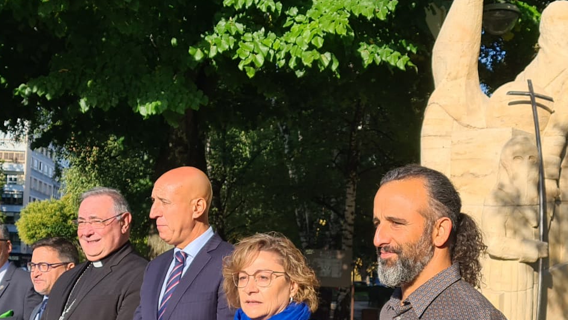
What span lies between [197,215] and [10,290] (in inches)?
69.7

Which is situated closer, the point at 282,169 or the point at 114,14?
the point at 114,14

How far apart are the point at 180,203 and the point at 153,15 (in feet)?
17.2

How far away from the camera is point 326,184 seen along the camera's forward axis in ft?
69.9

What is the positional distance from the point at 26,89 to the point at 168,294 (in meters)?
6.29

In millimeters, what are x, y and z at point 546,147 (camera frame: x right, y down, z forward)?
(2139, -101, 6509)

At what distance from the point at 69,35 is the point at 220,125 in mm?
3322

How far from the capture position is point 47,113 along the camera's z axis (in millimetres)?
12512

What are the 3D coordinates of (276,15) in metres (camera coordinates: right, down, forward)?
(-0.06, -1.50, 8.67)

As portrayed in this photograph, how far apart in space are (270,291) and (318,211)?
2136 cm

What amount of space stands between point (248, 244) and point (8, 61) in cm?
797

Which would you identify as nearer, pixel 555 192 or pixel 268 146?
pixel 555 192

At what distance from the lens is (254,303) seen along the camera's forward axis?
291 cm

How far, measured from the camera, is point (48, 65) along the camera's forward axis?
10.3 metres

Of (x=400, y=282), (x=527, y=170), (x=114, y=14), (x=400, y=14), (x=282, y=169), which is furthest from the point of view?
(x=282, y=169)

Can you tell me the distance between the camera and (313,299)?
2.98 m

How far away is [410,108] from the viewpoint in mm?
12501

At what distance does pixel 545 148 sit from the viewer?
21.3 ft

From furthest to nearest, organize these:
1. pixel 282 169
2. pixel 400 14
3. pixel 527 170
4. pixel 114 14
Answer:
pixel 282 169, pixel 400 14, pixel 114 14, pixel 527 170

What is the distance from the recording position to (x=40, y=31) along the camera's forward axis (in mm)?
9941

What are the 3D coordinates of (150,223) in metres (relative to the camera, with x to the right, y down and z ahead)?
(-2.15, 1.04, 13.38)

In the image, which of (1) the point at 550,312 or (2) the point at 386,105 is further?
(2) the point at 386,105

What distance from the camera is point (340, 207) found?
21.2m
